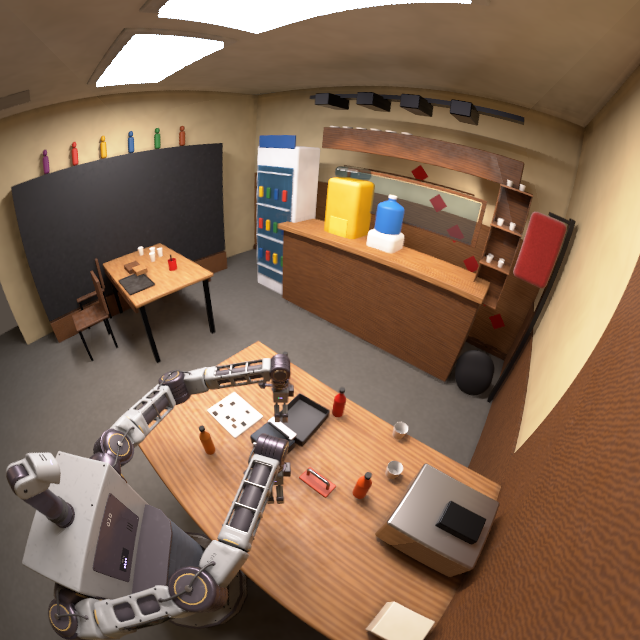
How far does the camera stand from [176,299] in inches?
144.41

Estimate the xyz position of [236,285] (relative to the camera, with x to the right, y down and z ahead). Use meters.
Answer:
(-1.209, -0.499, 4.092)

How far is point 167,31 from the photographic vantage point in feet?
3.26

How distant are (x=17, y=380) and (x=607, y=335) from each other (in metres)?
4.73

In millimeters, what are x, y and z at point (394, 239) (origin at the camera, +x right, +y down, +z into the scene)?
(696, -752, 2598)

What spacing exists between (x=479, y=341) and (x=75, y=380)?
4666mm

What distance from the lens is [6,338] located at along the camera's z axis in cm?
249.4

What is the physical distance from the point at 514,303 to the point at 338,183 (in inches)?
92.39

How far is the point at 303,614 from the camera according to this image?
604 mm

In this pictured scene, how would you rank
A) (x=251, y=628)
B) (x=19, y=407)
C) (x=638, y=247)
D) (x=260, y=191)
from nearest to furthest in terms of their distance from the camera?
(x=638, y=247)
(x=251, y=628)
(x=19, y=407)
(x=260, y=191)

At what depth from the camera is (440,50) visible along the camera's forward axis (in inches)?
49.62

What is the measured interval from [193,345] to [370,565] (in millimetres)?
2728

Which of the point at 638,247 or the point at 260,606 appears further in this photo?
the point at 260,606

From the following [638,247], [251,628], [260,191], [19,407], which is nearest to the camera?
[638,247]

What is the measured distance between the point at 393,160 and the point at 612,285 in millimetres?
2922

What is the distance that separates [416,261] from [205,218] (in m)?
2.99

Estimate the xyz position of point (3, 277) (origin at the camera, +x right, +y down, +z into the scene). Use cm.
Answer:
(-379.9, -51.0, 198.3)

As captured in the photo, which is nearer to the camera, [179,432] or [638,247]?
[638,247]

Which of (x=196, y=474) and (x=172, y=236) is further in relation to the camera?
(x=172, y=236)

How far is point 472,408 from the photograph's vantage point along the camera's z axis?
2478 mm

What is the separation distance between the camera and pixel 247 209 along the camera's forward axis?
15.761 feet

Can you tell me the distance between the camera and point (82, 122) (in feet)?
6.74

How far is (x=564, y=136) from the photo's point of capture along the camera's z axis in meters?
1.72
